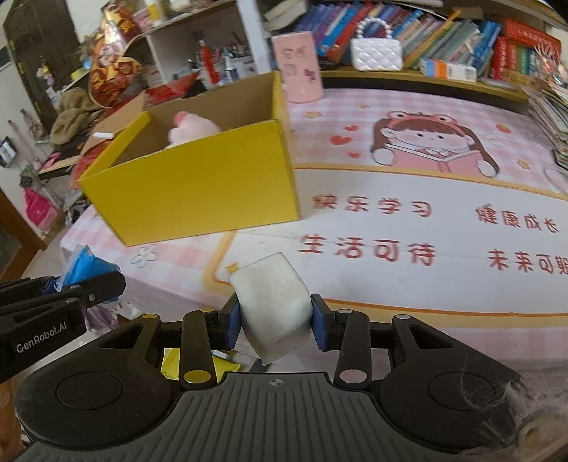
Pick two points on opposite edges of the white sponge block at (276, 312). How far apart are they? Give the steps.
True span ≈ 4.9 cm
Edge pixels: (255, 261), (292, 349)
Apparent span = √((292 - 255)² + (349 - 261)²) = 95 px
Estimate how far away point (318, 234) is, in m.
0.27
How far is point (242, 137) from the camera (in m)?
0.21
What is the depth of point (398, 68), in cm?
49.6
